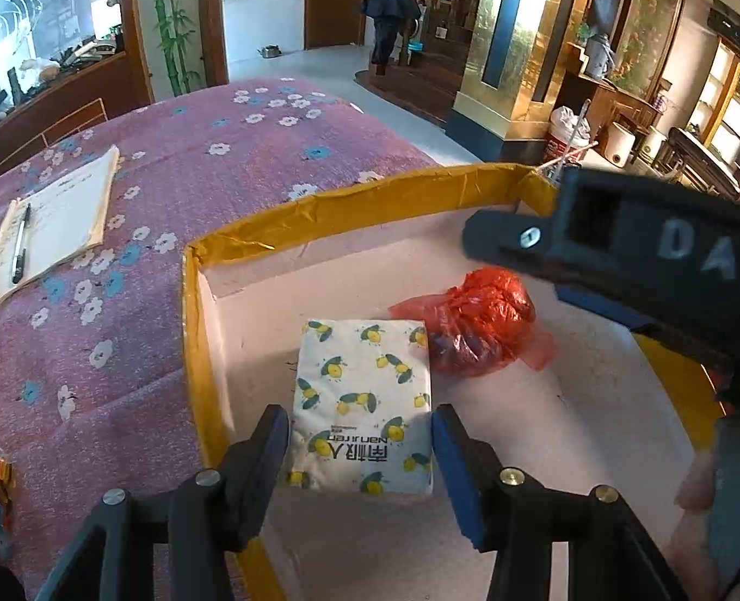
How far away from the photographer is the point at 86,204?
0.729 ft

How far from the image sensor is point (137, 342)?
156 millimetres

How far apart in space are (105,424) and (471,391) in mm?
189

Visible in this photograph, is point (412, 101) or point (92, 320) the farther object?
point (412, 101)

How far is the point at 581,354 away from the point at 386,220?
139mm

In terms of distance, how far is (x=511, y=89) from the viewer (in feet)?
4.762

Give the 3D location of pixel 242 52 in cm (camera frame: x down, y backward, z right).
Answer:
(-307.5, -303.8, -150.0)

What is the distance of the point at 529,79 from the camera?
1381mm

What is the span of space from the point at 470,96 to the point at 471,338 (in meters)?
2.090

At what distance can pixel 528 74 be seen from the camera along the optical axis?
135.0 centimetres

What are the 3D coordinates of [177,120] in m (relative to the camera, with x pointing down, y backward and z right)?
(-0.240, -0.336, -0.245)

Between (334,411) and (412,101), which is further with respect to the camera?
(412,101)

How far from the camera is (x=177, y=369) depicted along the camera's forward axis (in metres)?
0.151

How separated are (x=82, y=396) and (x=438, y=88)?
9.174 feet

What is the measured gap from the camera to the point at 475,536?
59mm

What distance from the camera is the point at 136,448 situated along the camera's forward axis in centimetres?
12.1

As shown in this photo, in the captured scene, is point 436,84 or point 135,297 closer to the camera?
point 135,297

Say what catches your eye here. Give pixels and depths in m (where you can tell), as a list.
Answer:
- purple flowered tablecloth (143, 230): 0.213 m
- white tissue pack (361, 393): 0.120 m
- pen (19, 249)
